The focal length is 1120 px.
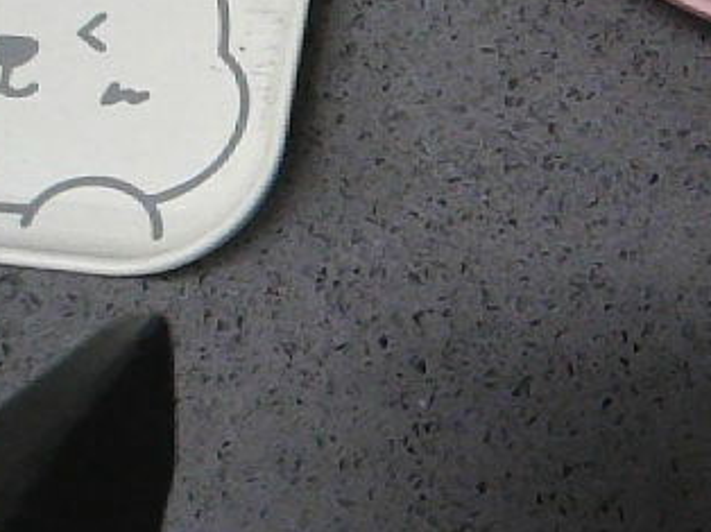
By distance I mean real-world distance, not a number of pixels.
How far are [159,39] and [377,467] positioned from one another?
116 millimetres

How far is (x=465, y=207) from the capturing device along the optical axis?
0.880ft

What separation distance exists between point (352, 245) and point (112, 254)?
5.5cm

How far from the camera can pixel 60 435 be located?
9.4 cm

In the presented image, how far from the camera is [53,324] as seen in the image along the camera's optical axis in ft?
0.883

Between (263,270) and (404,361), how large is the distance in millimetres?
39

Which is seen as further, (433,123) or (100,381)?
(433,123)

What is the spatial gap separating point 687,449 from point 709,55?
0.097 m

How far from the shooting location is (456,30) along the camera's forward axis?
27.8 centimetres

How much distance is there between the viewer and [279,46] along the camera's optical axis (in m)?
0.273

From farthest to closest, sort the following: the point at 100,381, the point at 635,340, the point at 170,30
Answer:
the point at 170,30 > the point at 635,340 > the point at 100,381

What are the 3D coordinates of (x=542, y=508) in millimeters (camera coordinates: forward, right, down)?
(253, 41, 53)

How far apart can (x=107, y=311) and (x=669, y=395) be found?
5.10 inches

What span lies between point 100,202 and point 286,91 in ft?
0.167

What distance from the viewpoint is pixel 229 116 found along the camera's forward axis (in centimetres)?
27.3

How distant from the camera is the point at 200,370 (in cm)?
26.5

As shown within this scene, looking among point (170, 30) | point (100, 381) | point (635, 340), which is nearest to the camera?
point (100, 381)

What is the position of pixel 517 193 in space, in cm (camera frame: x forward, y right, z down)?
(26.8, 3.9, -1.7)

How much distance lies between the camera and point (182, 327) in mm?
267

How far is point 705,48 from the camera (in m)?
0.273

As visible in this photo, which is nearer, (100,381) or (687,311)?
(100,381)

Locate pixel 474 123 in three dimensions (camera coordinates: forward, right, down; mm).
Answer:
(273, 29, -35)
